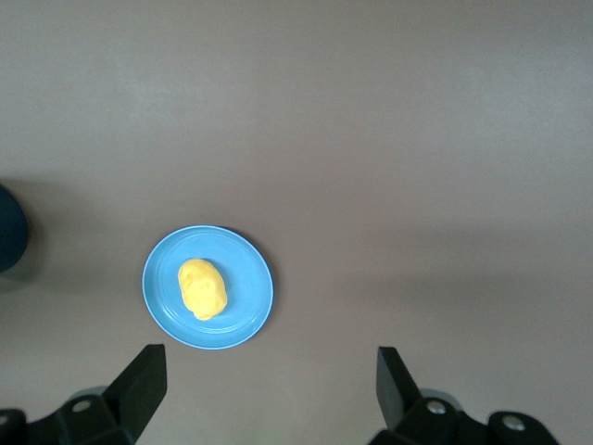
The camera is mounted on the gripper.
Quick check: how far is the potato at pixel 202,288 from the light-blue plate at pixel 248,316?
~9.4 cm
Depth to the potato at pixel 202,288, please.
The camera is 50.6 cm from the potato at pixel 202,288.
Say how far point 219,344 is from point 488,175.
~47.7 cm
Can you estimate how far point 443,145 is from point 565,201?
Straight line: 19.8 cm.
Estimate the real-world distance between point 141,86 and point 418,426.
That's roughly 53.9 cm.
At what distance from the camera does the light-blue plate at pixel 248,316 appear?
Roughly 55.8 cm from the viewpoint.
